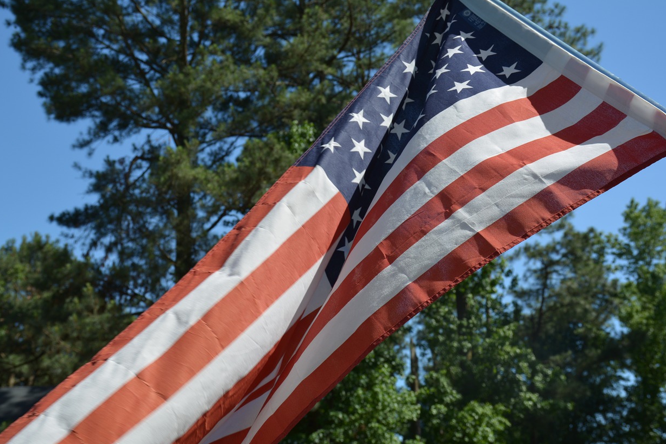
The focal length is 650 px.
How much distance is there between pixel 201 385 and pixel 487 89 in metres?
2.22

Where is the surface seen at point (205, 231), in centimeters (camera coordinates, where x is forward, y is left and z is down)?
(1442, 280, 21)

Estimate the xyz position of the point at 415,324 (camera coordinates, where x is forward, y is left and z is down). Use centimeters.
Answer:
(3039, -383, 477)

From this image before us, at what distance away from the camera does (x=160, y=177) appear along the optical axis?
13671 mm

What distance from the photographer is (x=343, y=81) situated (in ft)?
59.8

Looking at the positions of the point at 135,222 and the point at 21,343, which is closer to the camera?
the point at 135,222

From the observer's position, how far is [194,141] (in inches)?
566

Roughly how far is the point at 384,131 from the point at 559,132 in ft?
3.15

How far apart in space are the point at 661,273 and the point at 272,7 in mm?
22653

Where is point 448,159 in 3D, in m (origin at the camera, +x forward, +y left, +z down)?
(3.34, -0.59, -0.32)

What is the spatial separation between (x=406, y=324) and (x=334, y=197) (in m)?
15.5

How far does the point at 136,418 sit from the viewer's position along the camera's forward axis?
7.62 ft

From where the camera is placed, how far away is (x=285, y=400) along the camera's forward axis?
293 centimetres

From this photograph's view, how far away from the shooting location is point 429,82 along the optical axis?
390 centimetres

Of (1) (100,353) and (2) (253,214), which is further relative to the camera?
(2) (253,214)

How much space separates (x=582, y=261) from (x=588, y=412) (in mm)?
7233

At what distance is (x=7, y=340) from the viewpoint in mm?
23189

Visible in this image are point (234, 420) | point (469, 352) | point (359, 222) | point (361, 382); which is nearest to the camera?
point (234, 420)

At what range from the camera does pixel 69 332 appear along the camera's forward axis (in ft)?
45.2

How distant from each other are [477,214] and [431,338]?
1815 centimetres

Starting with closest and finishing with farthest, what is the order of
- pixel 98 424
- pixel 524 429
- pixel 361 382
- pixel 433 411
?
pixel 98 424, pixel 361 382, pixel 433 411, pixel 524 429

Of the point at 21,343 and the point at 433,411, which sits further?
the point at 21,343

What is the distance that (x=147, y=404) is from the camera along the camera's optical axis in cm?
238
